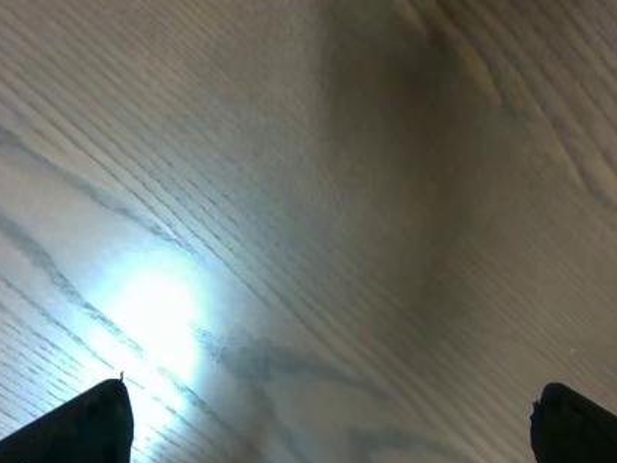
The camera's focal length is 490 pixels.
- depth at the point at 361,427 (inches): 12.3
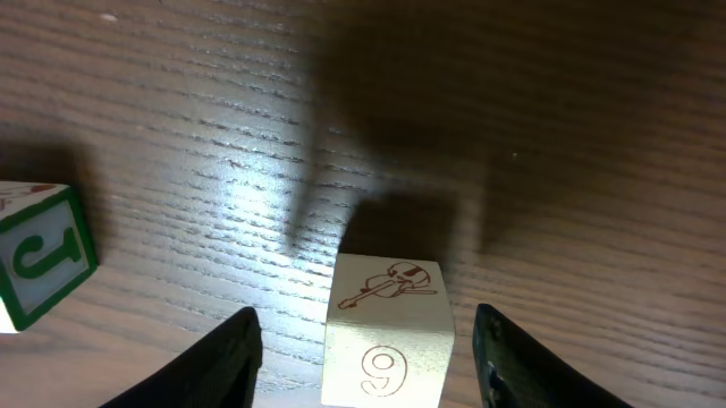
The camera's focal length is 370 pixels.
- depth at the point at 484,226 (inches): 4.2
